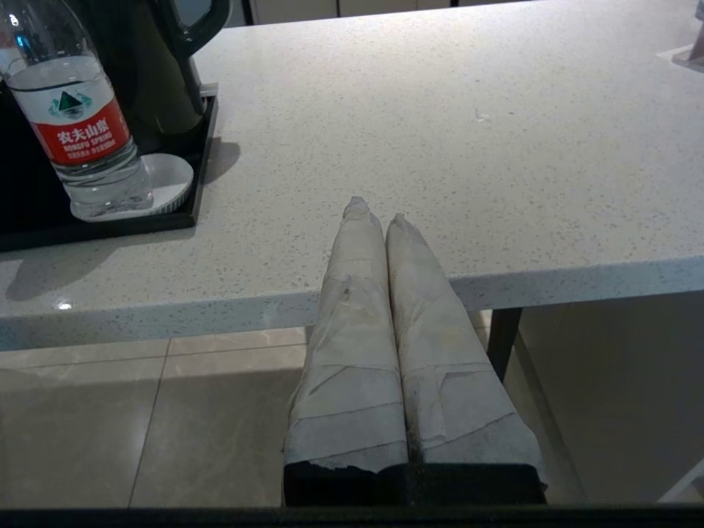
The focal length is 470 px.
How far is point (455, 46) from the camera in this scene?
622 millimetres

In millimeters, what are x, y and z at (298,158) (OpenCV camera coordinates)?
(-51, -101, 454)

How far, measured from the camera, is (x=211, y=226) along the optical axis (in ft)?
1.264

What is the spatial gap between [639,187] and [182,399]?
3.709ft

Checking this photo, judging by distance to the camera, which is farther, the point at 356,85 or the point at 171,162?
the point at 356,85

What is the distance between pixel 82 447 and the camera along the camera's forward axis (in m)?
1.137

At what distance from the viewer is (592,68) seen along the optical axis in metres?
0.562

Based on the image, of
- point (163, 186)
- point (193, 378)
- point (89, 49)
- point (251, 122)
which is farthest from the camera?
point (193, 378)

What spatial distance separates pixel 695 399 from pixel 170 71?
770mm

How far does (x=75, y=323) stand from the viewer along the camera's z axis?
1.081ft

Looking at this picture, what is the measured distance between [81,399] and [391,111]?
3.801ft

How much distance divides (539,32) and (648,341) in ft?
1.614

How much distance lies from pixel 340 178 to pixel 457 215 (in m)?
0.110

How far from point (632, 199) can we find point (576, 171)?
2.05 inches

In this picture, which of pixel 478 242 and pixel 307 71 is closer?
pixel 478 242

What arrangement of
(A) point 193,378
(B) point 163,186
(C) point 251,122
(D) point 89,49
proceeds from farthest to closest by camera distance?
1. (A) point 193,378
2. (C) point 251,122
3. (B) point 163,186
4. (D) point 89,49

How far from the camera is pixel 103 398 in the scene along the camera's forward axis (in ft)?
4.008

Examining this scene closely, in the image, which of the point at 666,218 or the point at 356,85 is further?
the point at 356,85

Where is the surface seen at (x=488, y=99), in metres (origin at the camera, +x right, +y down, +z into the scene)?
(0.148, -0.179, 0.519)

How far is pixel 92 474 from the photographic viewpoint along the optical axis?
43.07 inches

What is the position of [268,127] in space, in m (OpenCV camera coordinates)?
(-0.088, -0.144, 0.498)

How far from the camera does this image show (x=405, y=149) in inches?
17.96

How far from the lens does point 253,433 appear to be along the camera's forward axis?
1.146 metres
